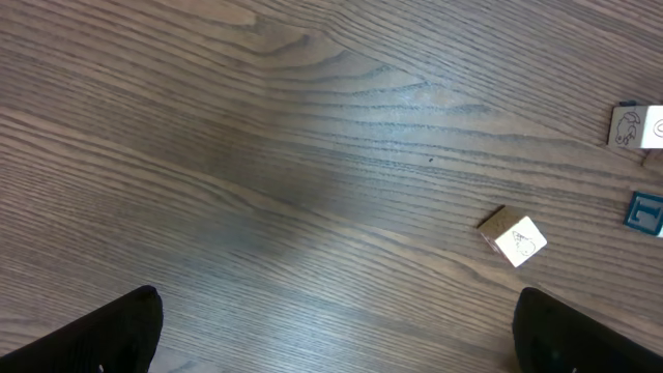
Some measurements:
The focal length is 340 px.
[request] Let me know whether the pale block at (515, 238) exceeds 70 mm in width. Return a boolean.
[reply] false
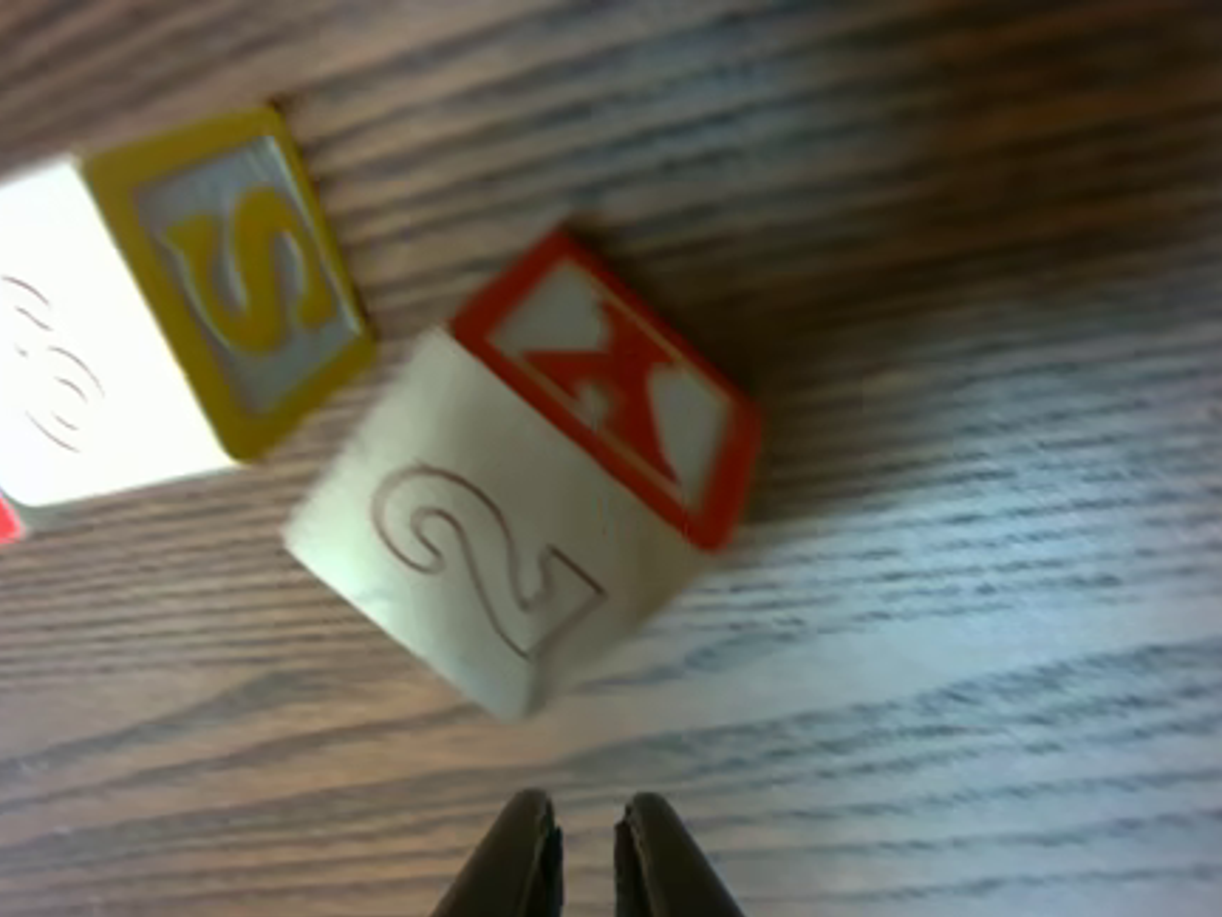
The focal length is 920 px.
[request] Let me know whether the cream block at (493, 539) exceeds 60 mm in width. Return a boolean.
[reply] false
